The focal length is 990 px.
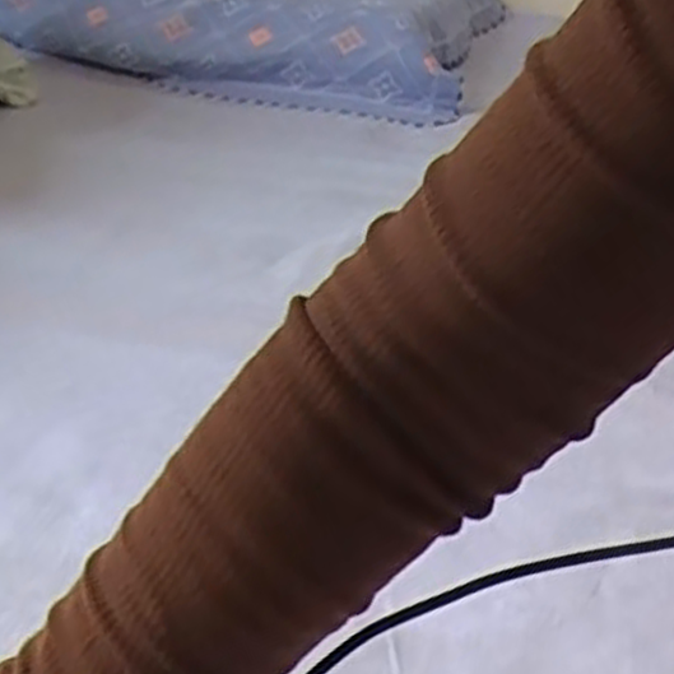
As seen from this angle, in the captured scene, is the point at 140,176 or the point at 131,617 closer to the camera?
the point at 131,617

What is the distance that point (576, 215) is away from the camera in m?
0.248

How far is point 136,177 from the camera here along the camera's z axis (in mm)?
1034

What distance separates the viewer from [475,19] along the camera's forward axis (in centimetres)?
152.2

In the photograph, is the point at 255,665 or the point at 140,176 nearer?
the point at 255,665

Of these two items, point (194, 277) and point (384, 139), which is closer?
point (194, 277)

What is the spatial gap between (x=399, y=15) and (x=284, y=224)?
454 millimetres

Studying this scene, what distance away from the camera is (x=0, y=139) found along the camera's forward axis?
106.2 centimetres

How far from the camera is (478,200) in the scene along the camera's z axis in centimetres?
26.3

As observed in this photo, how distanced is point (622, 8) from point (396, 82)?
1070 millimetres

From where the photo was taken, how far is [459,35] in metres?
1.463

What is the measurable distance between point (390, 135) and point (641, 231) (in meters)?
1.012

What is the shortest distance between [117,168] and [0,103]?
0.591 feet

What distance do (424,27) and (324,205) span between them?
0.408m

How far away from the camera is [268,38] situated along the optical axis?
130.3cm

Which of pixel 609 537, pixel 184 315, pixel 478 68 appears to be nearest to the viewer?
pixel 609 537

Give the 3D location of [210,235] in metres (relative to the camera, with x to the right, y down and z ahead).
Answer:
(-0.121, -0.098, 0.953)

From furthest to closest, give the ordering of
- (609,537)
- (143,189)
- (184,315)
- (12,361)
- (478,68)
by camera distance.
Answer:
(478,68) > (143,189) > (184,315) > (12,361) > (609,537)

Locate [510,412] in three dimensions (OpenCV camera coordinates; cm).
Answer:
(5.1, 2.2, 29.4)

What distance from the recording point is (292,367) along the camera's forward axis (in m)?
0.302

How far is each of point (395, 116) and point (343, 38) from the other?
134mm

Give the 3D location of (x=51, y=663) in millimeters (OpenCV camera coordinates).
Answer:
(-87, 99, 304)

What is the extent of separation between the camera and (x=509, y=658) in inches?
20.17
